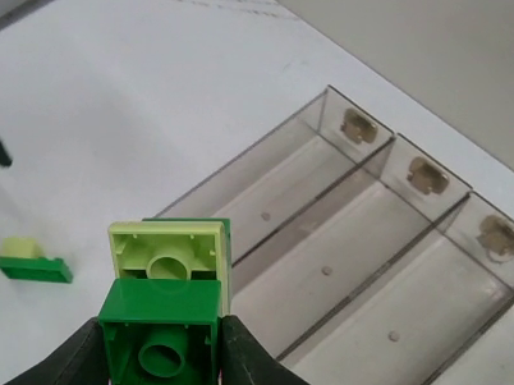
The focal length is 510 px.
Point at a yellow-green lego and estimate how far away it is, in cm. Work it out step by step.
Pixel: (148, 248)
Edge pixels: (114, 267), (229, 267)
Apparent size = 229 − 114 = 115 px
Physical size ≈ 3.4 cm
Distance = focal length × physical size ÷ apparent size = 510 × 3.4 ÷ 115 = 15.1 cm
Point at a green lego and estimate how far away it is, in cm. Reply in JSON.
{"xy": [160, 322], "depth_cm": 13.1}
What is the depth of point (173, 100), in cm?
56.1
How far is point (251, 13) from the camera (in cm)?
60.9
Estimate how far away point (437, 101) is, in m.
0.505
